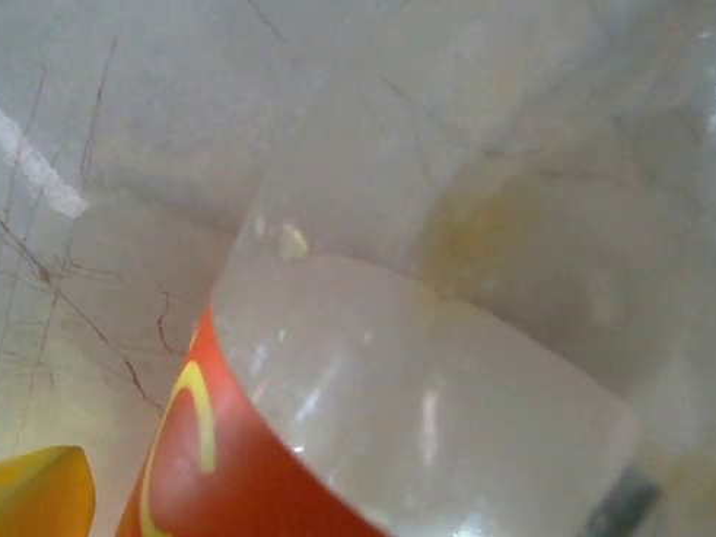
the spot at (706, 67) z distance from camera (centimetres): 7.9
sensor-to-spot at (5, 35) distance (centimetres): 7.3
depth to the spot at (88, 318) (centimetres): 8.8
the spot at (88, 318)–the spot at (706, 67) distance (centimetres): 9.7
Distance (the spot at (83, 409), the spot at (578, 134)) (centimetres): 8.9
the spot at (129, 454) observed depth (centimetres): 9.8
